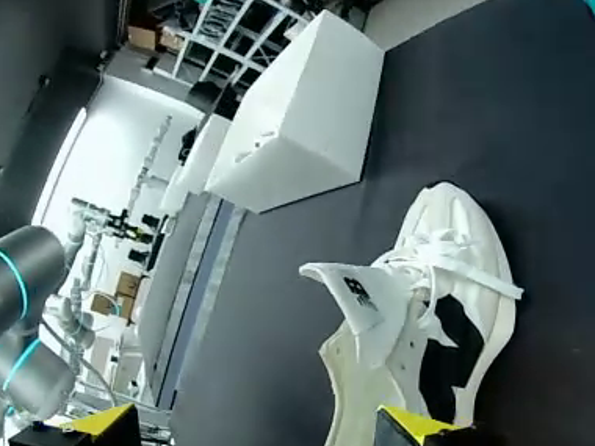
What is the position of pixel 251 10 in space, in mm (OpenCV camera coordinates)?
(-476, -2783, 3566)

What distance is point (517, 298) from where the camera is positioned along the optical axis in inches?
8.21

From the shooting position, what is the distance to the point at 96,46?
3.841m

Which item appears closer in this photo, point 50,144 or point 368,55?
point 368,55

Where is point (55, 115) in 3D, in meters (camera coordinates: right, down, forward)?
(-3.442, -1.836, 3.750)

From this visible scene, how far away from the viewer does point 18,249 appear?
28.3cm

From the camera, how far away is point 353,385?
8.45 inches

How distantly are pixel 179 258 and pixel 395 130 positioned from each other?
4.492 feet

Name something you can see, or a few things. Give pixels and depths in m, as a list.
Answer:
- white shoe (357, 376): 0.215 m

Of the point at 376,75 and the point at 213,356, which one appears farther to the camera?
the point at 213,356

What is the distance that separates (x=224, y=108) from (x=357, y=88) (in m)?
3.133

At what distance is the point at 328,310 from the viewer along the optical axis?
42.3 centimetres

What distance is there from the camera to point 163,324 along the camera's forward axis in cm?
138.4

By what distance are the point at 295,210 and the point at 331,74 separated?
0.269m

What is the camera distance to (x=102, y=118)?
13.466ft

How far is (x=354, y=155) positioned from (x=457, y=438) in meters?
0.445

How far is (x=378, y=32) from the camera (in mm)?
2546

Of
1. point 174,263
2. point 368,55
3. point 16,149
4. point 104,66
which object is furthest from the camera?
point 104,66
